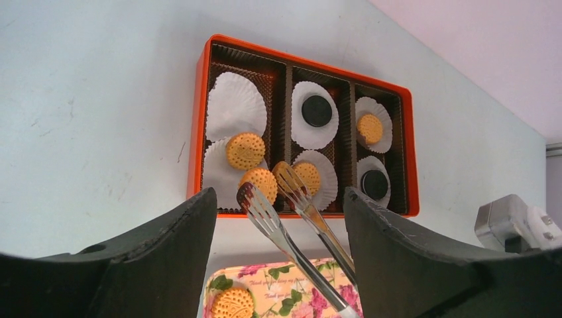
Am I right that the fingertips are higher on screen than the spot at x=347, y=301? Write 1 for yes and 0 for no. 1
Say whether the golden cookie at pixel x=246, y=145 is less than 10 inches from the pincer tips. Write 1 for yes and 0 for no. 1
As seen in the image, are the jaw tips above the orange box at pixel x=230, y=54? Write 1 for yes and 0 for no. 0
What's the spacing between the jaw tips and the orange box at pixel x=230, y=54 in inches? 10.5
